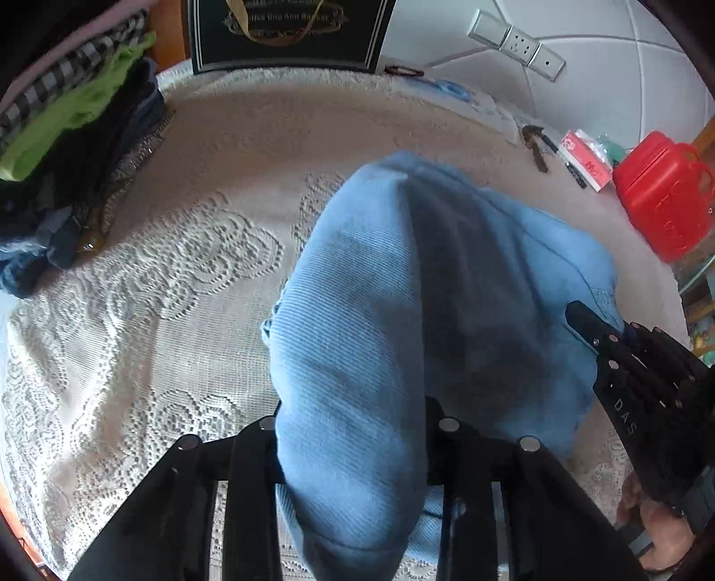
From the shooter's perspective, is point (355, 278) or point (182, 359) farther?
point (182, 359)

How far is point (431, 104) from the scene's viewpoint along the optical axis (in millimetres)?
286

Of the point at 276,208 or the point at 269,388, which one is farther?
the point at 276,208

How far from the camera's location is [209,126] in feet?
0.680

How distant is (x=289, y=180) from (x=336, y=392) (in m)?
0.178

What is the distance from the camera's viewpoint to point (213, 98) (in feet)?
0.744

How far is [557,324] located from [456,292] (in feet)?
0.323

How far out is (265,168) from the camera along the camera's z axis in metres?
0.196

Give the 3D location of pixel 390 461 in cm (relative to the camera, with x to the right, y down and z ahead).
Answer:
(0.9, 4.1, 6.2)

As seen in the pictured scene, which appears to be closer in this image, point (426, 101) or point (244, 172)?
point (244, 172)

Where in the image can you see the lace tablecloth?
[146,286]

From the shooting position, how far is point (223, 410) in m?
0.132

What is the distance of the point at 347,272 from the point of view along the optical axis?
3.56 inches

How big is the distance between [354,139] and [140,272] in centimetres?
21.4

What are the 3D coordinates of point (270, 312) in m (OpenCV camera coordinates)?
(-0.051, 0.006, 0.157)

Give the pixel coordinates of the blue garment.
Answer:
(403, 286)

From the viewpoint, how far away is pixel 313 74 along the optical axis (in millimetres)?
272

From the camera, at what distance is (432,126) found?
263mm

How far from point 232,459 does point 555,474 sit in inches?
3.49
